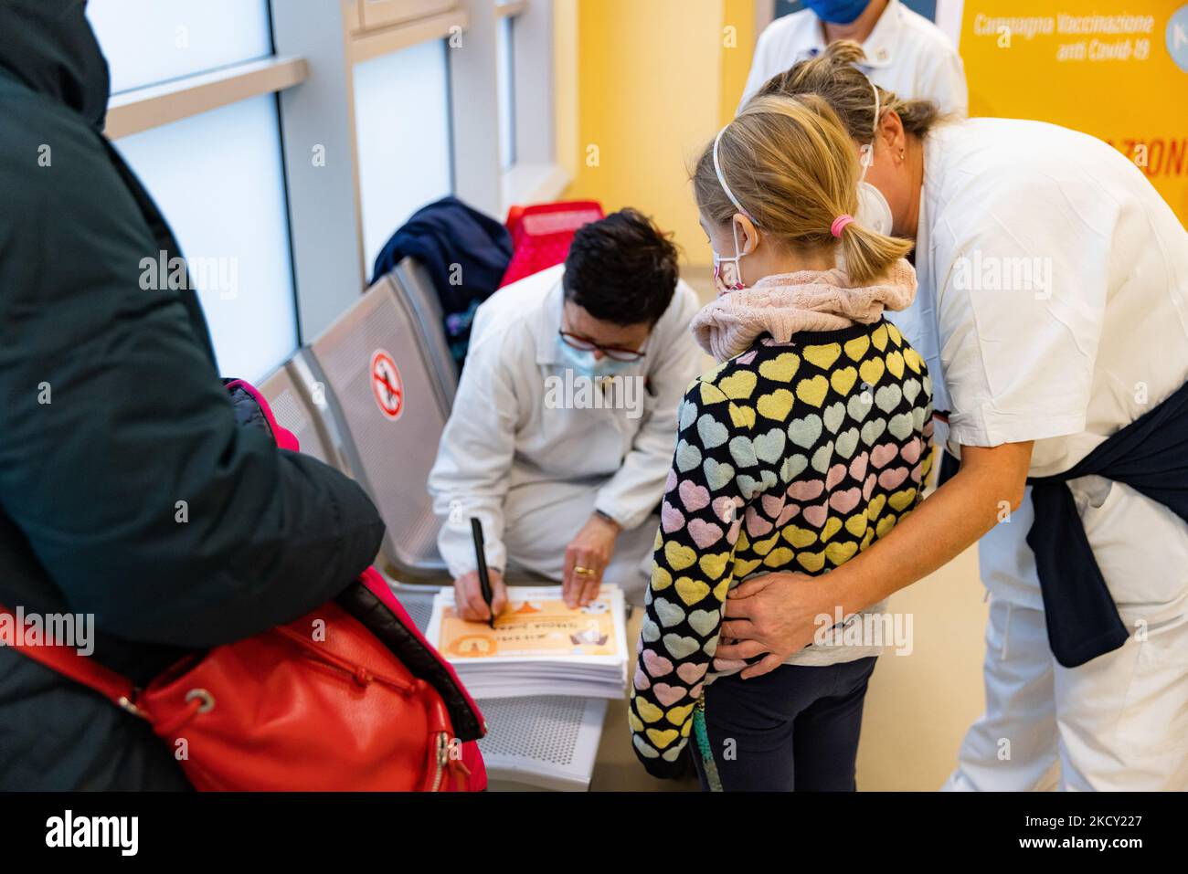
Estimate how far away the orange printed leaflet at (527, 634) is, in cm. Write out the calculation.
Edge pixels: (427, 638), (626, 634)
Real size ≈ 36.0 cm
Apparent size = √((626 - 427)² + (638 - 634)²) = 199 px
Focal length ≈ 1020 px
Depth = focal length × real size / apparent size = 1020 × 36.0 / 199 = 184.5 cm
